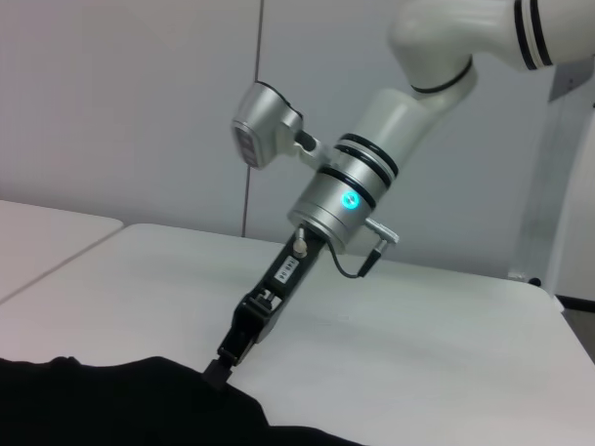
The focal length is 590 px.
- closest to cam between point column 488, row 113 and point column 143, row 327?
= point column 143, row 327
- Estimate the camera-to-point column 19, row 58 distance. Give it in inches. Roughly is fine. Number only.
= 33
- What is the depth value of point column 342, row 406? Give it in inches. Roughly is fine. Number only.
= 19
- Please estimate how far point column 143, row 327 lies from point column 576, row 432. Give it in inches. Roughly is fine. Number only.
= 15
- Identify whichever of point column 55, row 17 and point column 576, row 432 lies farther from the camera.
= point column 55, row 17
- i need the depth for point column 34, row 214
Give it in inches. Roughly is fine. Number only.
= 34
